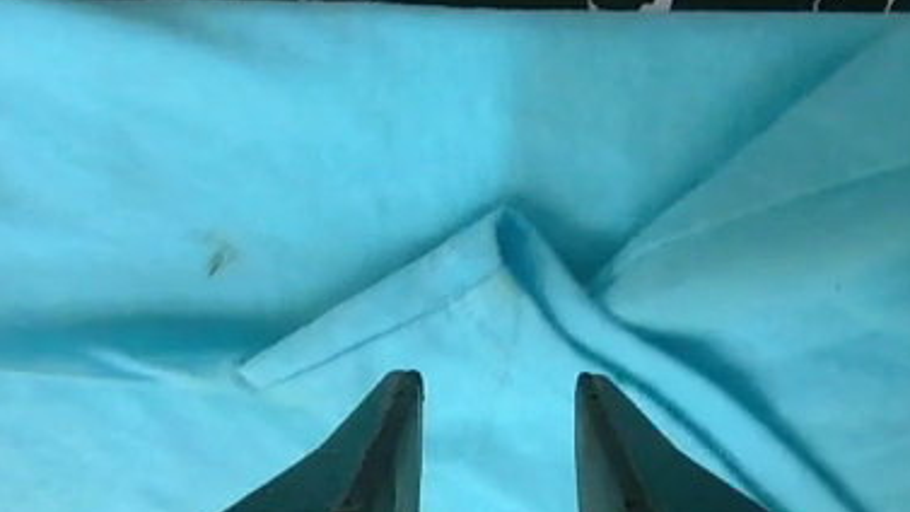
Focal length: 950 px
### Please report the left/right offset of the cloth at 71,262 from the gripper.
11.1 cm left.

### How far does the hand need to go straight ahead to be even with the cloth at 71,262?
7.8 cm.

